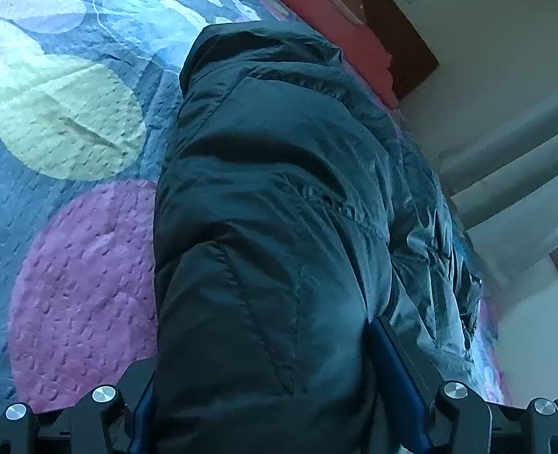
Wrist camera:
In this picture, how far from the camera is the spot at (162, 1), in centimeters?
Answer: It's about 30 centimeters away.
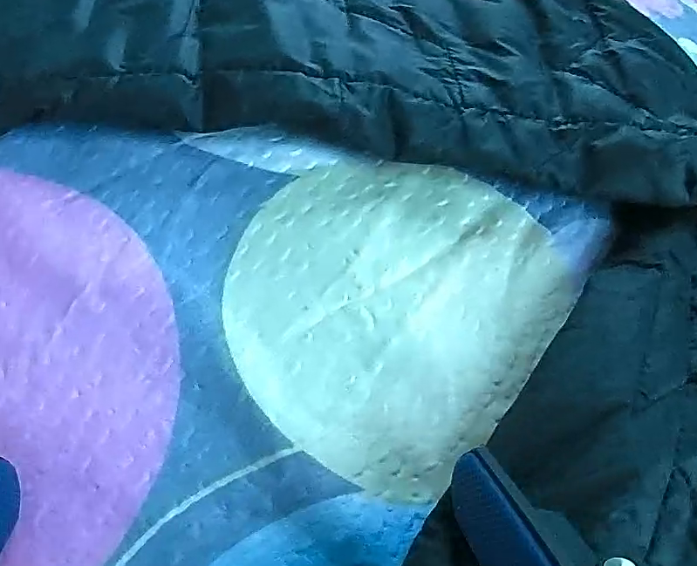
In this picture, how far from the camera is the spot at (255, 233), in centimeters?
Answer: It's about 15 centimeters away.
